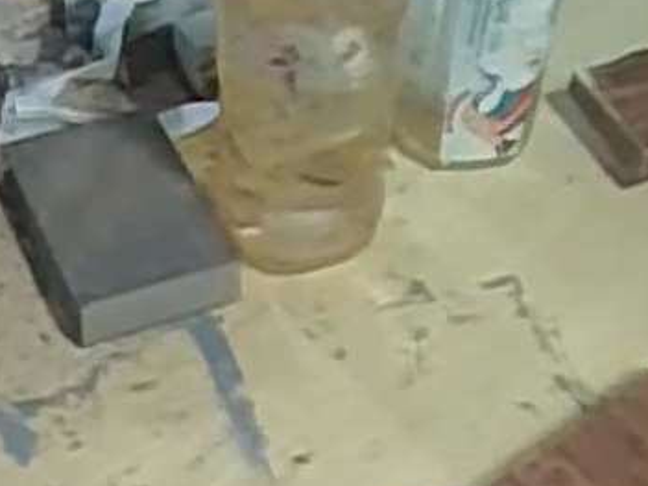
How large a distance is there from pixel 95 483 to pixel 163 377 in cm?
5.3

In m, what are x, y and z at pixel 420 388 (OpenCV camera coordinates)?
(0.038, 0.058, 0.588)

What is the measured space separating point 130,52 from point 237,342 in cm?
16.5

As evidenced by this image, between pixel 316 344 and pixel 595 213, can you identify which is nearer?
pixel 316 344

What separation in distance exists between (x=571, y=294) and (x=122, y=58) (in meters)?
0.231

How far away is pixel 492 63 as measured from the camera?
61.8 cm

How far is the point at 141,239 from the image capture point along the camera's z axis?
59.5 cm

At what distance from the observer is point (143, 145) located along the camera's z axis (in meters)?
0.630

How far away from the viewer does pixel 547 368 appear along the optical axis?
0.598 m

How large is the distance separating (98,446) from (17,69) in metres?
0.239

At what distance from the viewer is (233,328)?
594 millimetres

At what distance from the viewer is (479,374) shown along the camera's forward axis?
1.947 feet

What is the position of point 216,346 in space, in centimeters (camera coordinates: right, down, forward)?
(-4.3, 4.1, 58.5)

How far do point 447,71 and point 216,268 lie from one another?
129 mm

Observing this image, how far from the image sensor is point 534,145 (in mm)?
676

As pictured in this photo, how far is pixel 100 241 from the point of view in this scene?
1.933ft

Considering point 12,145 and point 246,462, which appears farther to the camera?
point 12,145

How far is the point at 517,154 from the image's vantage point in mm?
668

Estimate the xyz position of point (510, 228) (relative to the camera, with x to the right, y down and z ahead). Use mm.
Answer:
(81, -6, 648)

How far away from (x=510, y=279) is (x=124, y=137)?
6.84 inches
